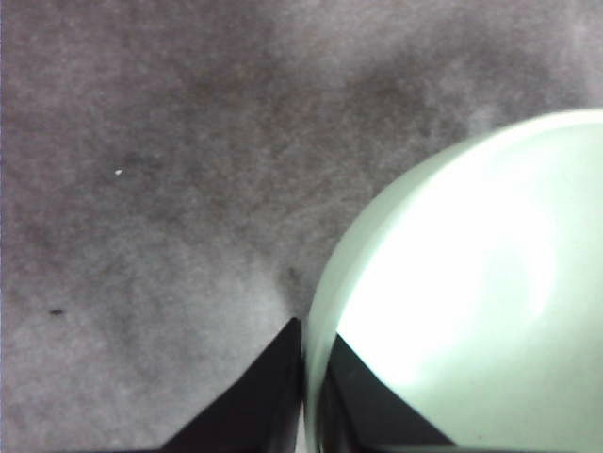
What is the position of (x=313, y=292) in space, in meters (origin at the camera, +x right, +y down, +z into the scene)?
(0.002, 0.023, 0.150)

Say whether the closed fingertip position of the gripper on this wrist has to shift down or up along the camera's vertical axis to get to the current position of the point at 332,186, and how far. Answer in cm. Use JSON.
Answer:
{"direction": "up", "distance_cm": 4.3}

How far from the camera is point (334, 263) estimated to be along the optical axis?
11.1cm

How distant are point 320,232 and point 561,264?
0.280 ft

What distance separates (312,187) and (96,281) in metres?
0.074

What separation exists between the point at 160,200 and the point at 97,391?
0.217 ft

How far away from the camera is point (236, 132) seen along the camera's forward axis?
0.435 ft

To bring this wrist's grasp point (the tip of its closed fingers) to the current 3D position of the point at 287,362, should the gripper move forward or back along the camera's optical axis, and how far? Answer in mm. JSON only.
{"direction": "back", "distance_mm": 30}

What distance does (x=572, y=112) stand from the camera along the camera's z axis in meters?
0.097

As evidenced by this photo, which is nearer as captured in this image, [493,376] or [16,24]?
[16,24]

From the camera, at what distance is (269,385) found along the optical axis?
0.085 m

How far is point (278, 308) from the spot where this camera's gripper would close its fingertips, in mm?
28

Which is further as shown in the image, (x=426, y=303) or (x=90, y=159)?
(x=426, y=303)

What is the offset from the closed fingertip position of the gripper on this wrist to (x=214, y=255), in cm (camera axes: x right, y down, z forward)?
(-3.2, -2.0, 1.6)

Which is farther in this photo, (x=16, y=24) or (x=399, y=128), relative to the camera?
(x=399, y=128)

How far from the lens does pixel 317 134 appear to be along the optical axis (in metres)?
0.139

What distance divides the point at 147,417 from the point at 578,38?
0.201 metres

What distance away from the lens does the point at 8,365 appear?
0.432ft

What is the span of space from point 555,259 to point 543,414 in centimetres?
5.4

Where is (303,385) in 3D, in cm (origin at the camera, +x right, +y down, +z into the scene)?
(-0.1, 3.7, 9.9)

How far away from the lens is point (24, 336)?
5.15 inches

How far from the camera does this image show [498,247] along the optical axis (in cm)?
15.0

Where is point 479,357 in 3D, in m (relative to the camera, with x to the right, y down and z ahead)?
(0.061, 0.047, 0.155)

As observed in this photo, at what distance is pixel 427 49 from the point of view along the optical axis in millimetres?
141

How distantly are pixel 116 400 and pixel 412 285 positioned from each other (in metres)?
0.106
